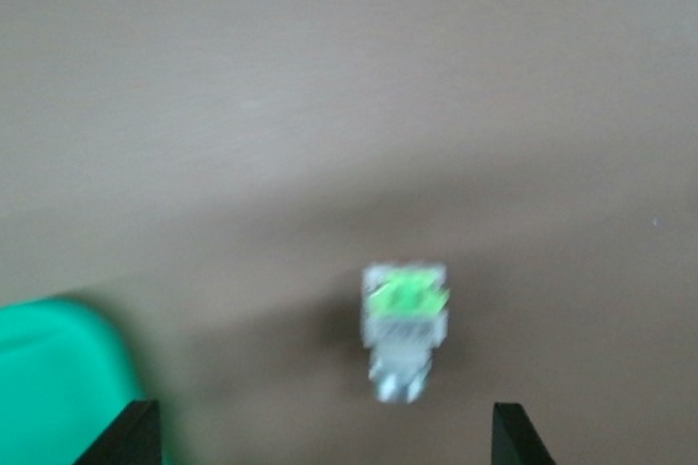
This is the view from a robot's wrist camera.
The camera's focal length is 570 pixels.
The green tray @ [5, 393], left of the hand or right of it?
left
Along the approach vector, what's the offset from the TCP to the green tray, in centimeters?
12.3
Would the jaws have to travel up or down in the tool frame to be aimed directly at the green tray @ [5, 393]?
down
